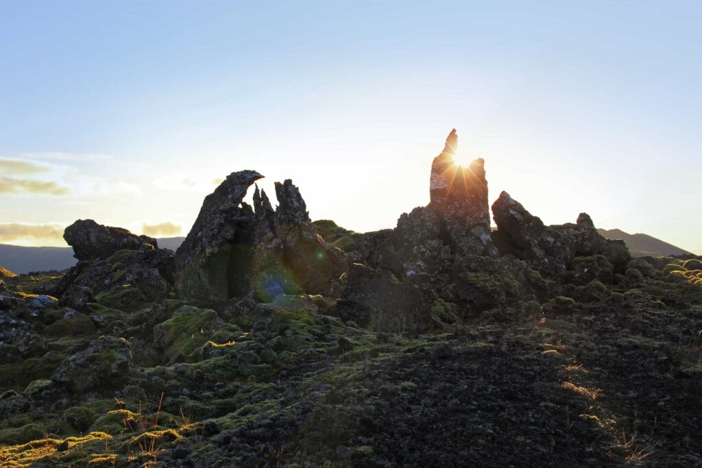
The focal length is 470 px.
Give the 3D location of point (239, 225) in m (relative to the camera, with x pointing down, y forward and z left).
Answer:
(-0.94, 49.81, 11.79)

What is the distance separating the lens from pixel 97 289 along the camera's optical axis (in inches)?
2012

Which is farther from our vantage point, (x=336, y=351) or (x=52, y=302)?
(x=52, y=302)

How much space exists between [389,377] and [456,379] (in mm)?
2717

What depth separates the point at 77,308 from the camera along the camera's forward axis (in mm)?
38281

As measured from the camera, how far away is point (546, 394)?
1745 centimetres

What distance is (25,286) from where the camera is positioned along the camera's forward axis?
7119cm

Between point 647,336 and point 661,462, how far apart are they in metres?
16.7

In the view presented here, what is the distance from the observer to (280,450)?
1329cm

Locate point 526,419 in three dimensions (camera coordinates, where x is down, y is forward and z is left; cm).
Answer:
(603, 1528, -569)

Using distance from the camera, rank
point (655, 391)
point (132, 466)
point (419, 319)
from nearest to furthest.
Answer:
point (132, 466)
point (655, 391)
point (419, 319)

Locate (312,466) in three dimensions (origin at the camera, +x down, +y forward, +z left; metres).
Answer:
(6.11, 12.34, 1.02)

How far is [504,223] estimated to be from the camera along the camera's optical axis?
181 ft

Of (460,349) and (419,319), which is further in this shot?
(419,319)

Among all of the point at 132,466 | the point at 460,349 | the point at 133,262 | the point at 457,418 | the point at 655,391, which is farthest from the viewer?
the point at 133,262

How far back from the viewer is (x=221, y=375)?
72.7ft

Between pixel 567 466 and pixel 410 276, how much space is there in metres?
34.0

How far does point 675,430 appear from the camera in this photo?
14.9 meters

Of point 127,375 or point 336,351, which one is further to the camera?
point 336,351

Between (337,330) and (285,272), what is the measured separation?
60.1 feet

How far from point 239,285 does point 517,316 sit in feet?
86.4

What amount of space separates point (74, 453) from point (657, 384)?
21101mm

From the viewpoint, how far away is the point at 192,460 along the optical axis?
13.1 metres
